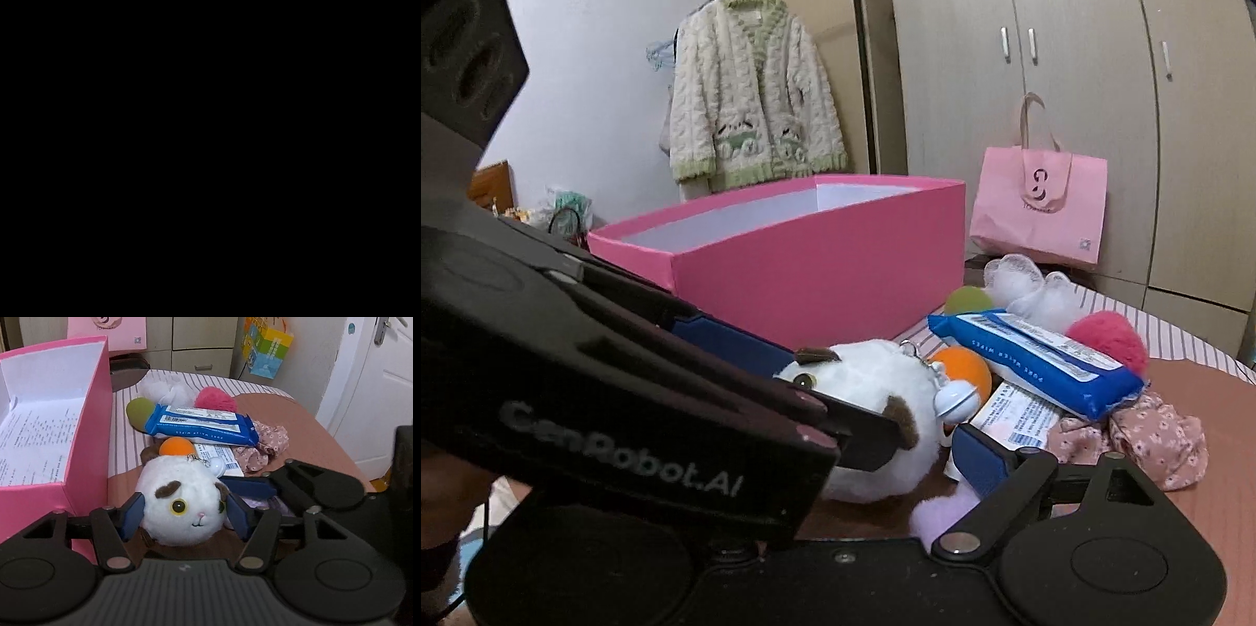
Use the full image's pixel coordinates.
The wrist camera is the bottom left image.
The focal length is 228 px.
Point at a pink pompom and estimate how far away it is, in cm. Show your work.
Location: (216, 398)
Opposite edges: (197, 396), (234, 400)
Size in pixels = √((234 − 197)² + (400 − 396)²) = 37 px
Actual size ≈ 5.6 cm
Distance = focal length × actual size ÷ size in pixels = 228 × 5.6 ÷ 37 = 34.5 cm
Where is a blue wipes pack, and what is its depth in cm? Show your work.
Location: (202, 427)
Opposite edges: (148, 419), (256, 431)
Size in pixels = √((256 − 148)² + (431 − 419)²) = 109 px
Actual size ≈ 12.7 cm
Distance = focal length × actual size ÷ size in pixels = 228 × 12.7 ÷ 109 = 26.6 cm
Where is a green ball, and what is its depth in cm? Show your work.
Location: (140, 412)
Opposite edges: (132, 427), (144, 397)
Size in pixels = √((144 − 132)² + (427 − 397)²) = 32 px
Actual size ≈ 4.3 cm
Distance = focal length × actual size ÷ size in pixels = 228 × 4.3 ÷ 32 = 30.6 cm
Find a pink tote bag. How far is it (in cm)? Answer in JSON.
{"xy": [108, 322], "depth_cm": 74.8}
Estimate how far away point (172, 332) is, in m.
0.974
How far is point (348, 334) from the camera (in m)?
0.474
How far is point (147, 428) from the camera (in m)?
0.248
